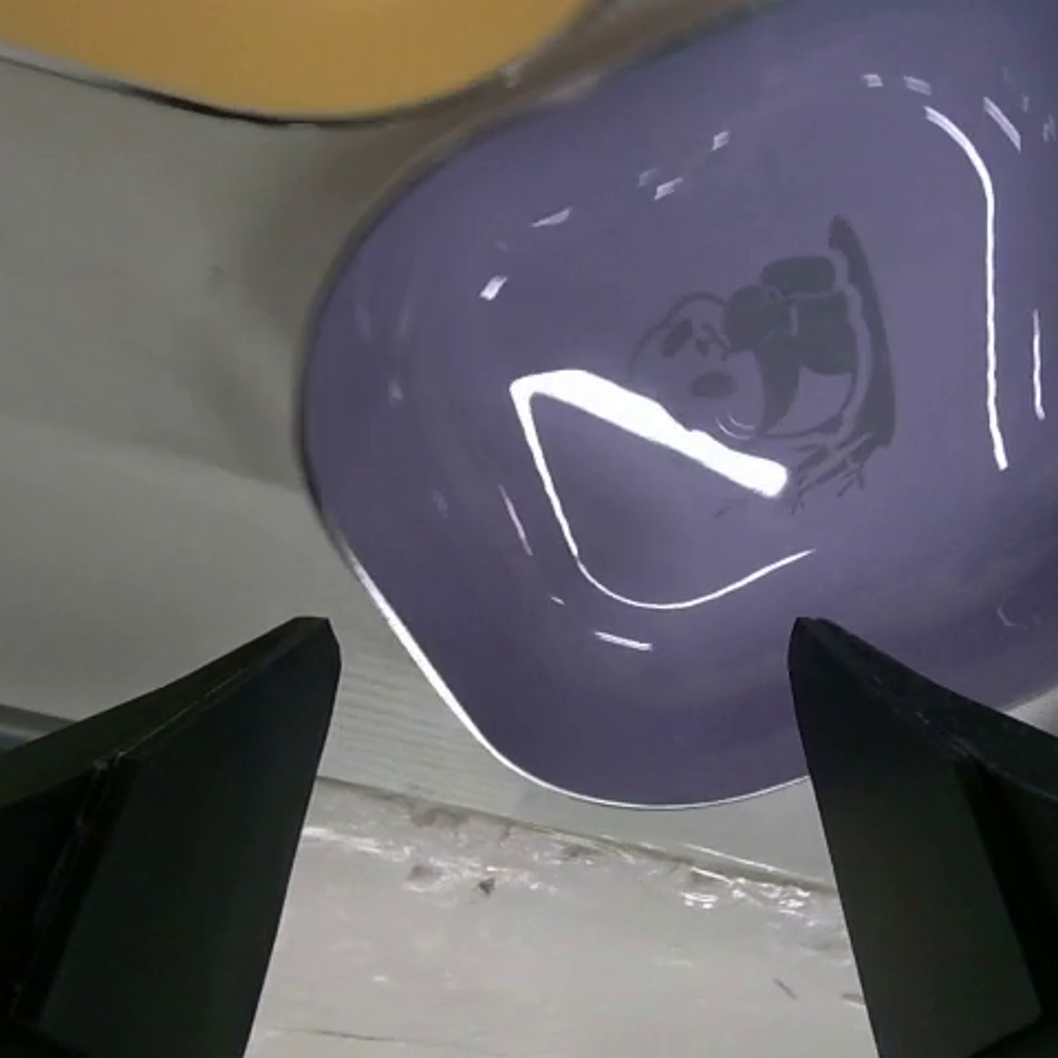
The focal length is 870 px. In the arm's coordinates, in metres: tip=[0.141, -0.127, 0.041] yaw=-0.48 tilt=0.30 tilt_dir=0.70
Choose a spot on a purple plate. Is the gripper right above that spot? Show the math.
Purple plate: pixel (763, 397)
Going straight down, the gripper lands at: (543, 522)
Error right in the image ≈ 0.044 m
Error up in the image ≈ 0.026 m
Image right, in the arm's axes = (cos(yaw), sin(yaw)) = (cos(-0.48), sin(-0.48)) = (0.887, -0.462)
Image up, in the arm's axes = (-sin(yaw), cos(yaw)) = (0.462, 0.887)
Move = error right × image right + error up × image up = 0.044 × (0.887, -0.462) + 0.026 × (0.462, 0.887) = (0.051, 0.003) m
New position = tip + move = (0.141, -0.127) + (0.051, 0.003) = (0.192, -0.124) m
Distance to move = √(0.051² + 0.003²) = 0.051 m
Lined up (within 0.02 m)? 0.051 ≥ 0.02, so no
